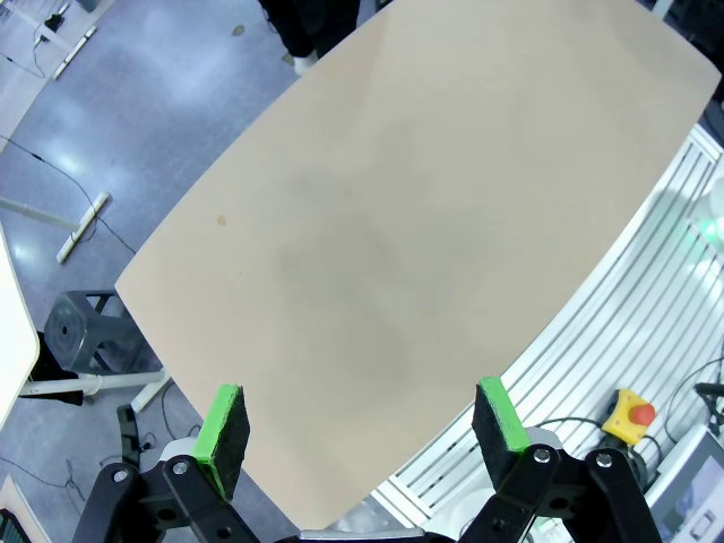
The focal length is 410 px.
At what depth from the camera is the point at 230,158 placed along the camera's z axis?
70.4 cm

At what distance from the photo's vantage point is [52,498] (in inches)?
67.55

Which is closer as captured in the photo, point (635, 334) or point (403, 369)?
point (403, 369)

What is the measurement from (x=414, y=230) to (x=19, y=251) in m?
2.674

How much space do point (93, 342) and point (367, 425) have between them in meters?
1.284

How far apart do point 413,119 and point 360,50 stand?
0.622 ft

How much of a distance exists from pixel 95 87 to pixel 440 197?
2.583m

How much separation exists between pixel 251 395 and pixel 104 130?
2143 millimetres

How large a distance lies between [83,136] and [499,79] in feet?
7.954

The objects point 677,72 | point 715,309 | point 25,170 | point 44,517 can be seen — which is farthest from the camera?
point 25,170

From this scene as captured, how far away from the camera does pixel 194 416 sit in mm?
1585

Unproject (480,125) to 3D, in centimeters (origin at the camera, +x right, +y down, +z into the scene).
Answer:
(19.4, -25.1, 61.9)

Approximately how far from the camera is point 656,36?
1.869 feet

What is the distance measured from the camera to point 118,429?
1.653 metres

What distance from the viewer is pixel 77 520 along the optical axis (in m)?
1.659

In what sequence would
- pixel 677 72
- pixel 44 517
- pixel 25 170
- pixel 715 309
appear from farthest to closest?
pixel 25 170 > pixel 44 517 > pixel 715 309 > pixel 677 72

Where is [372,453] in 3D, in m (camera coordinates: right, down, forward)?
(0.018, 0.260, 0.578)

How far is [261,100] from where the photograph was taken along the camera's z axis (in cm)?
174.6

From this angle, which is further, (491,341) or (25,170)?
(25,170)

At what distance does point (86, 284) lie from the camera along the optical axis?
1821 mm

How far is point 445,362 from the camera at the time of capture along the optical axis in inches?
22.74

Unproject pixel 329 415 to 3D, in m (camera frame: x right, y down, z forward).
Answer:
(-0.047, 0.207, 0.599)
